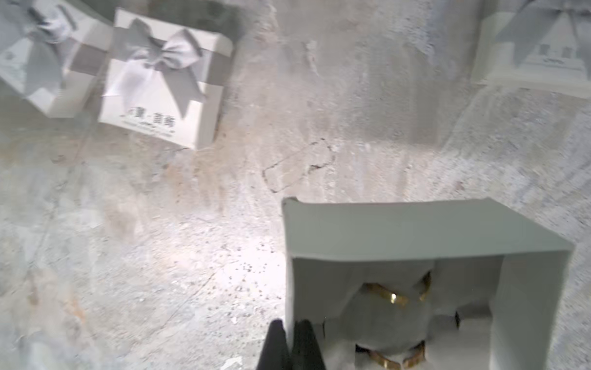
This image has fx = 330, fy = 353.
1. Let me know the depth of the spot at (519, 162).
23.6 cm
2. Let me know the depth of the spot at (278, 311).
27.3 cm
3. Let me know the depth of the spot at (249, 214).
26.1 cm
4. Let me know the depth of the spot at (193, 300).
27.8 cm
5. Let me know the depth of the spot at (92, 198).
27.2 cm
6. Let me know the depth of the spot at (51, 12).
20.7 cm
